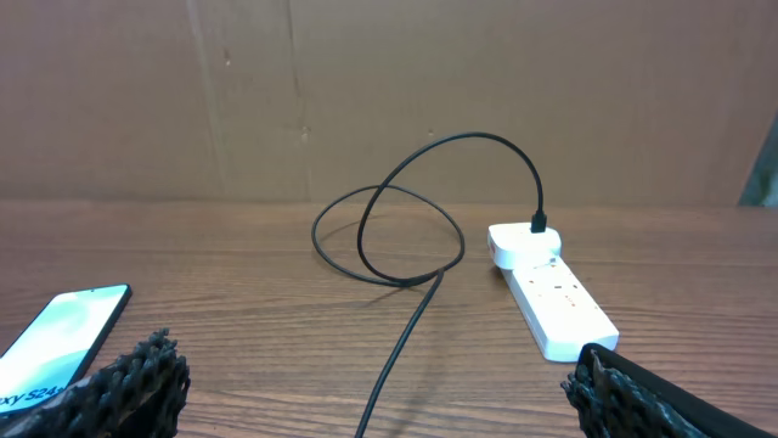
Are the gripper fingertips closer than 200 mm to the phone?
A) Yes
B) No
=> B
